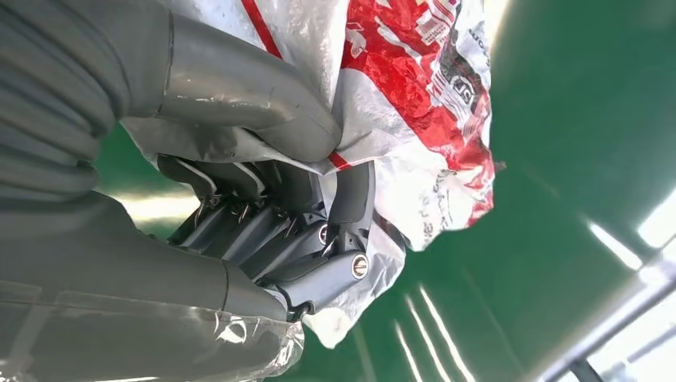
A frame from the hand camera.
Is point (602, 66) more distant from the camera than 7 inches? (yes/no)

Yes.

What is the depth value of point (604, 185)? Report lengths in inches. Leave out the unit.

11.7

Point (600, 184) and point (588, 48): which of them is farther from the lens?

point (600, 184)

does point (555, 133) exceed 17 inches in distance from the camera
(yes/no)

No.

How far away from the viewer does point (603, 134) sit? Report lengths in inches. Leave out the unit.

11.1

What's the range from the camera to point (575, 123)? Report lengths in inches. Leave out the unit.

10.9

